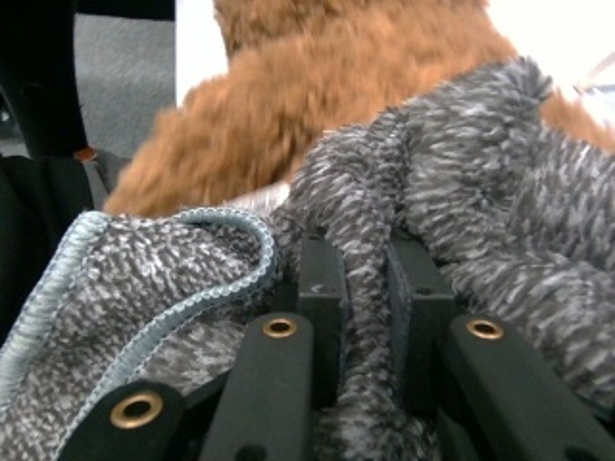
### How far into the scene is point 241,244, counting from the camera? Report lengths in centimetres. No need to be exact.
The depth is 10 cm.

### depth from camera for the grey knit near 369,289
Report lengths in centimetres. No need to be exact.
Roughly 9 cm.

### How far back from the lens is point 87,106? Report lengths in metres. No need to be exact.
It's roughly 1.26 m from the lens.

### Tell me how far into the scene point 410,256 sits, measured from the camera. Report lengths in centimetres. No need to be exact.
Point 410,256 sits about 9 cm away.

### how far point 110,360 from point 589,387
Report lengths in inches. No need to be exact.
That's roughly 4 in.

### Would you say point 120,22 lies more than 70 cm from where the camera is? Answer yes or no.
yes

